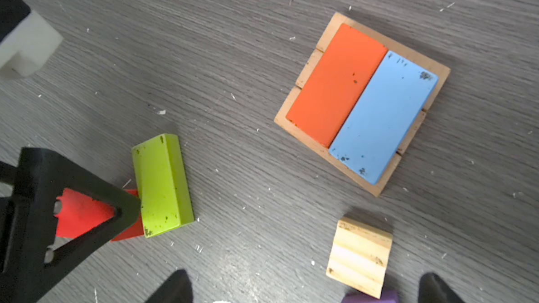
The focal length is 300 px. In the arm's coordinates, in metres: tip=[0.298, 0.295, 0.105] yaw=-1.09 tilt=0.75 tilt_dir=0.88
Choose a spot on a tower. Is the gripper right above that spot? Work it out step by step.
Tower: at (361, 102)
Going straight down, the gripper lands at: (351, 241)
Offset right in the picture ≈ 0.011 m
Offset up in the picture ≈ 0.068 m
Picture right, in the arm's axes = (cos(yaw), sin(yaw)) = (cos(-1.09), sin(-1.09)) = (0.462, -0.887)
Picture up, in the arm's axes = (-sin(yaw), cos(yaw)) = (0.887, 0.462)
Move = offset right * picture right + offset up * picture up = 0.011 * (0.462, -0.887) + 0.068 * (0.887, 0.462) = (0.065, 0.022) m
Target = tip + move = (0.298, 0.295) + (0.065, 0.022) = (0.363, 0.317) m
Distance to move = sqrt(0.065^2 + 0.022^2) = 0.069 m
Lined up (within 0.02 m)? 0.069 >= 0.02, so no
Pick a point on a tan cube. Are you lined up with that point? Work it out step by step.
Tan cube: at (359, 259)
Going straight down, the gripper lands at: (351, 241)
Offset right in the picture ≈ 0.004 m
Offset up in the picture ≈ -0.008 m
Picture right, in the arm's axes = (cos(yaw), sin(yaw)) = (cos(-1.09), sin(-1.09)) = (0.462, -0.887)
Picture up, in the arm's axes = (-sin(yaw), cos(yaw)) = (0.887, 0.462)
Move = offset right * picture right + offset up * picture up = 0.004 * (0.462, -0.887) + (-0.008) * (0.887, 0.462) = (-0.005, -0.007) m
Target = tip + move = (0.298, 0.295) + (-0.005, -0.007) = (0.293, 0.288) m
Distance to move = sqrt((-0.005)^2 + (-0.007)^2) = 0.009 m
Lined up (within 0.02 m)? 0.009 < 0.02, so yes
